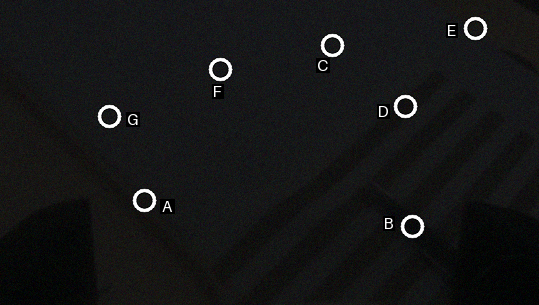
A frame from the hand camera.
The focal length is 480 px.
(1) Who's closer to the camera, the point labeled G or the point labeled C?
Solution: The point labeled G.
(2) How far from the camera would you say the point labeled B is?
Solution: 27.9 cm.
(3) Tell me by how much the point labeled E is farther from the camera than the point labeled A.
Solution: 14.8 cm.
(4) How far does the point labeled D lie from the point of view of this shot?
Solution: 33.2 cm.
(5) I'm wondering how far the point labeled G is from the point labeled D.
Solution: 19.2 cm.
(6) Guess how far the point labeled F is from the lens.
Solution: 32.3 cm.
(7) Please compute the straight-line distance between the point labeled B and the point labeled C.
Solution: 14.5 cm.
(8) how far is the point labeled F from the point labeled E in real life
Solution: 21.8 cm.
